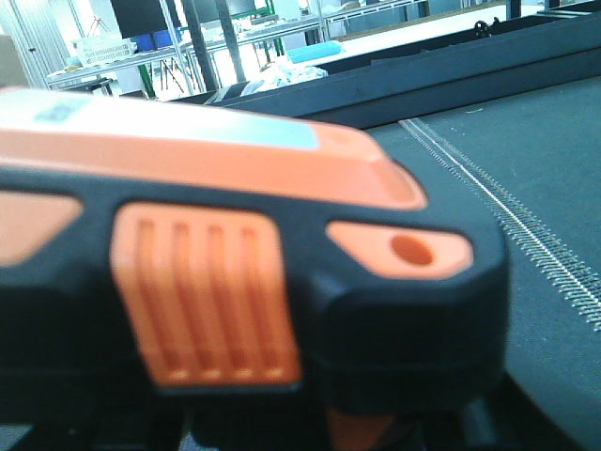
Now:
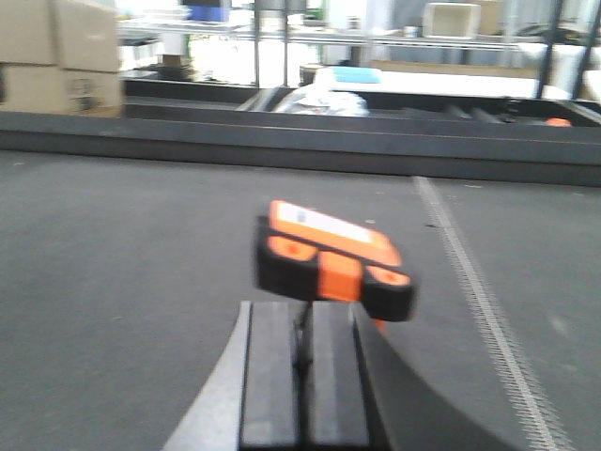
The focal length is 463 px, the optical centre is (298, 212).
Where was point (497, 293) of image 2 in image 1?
[562, 229]
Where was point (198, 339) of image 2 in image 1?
hidden
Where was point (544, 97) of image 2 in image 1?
[520, 14]
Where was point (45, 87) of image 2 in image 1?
out of view
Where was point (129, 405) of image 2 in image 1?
out of view
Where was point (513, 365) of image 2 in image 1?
out of view
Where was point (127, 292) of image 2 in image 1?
hidden
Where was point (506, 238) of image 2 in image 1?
[543, 154]
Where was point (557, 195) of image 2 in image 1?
[584, 91]
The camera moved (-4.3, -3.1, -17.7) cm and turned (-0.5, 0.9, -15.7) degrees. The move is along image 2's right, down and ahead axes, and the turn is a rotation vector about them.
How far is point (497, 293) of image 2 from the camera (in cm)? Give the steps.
Match in image 1: (562, 229)
Lens distortion: small
Corrected for the turn = (562, 229) rotated by (0.5, -0.9, 15.7) degrees = (539, 294)
Shift in x = 539 − 497 = 42 px
Pixels from centre = 539 − 298 = 241 px
Depth = (focal length × move right − pixels from centre × move ahead) ÷ shift = (463 × (-4.3) − 241 × (-17.7)) ÷ 42 = (-1990.9 − (-4265.7)) ÷ 42 = 2274.8 ÷ 42 = 54.2 cm
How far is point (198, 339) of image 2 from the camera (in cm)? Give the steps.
Match in image 1: hidden, so can't triangulate
Estimated depth ≈ 44.9 cm
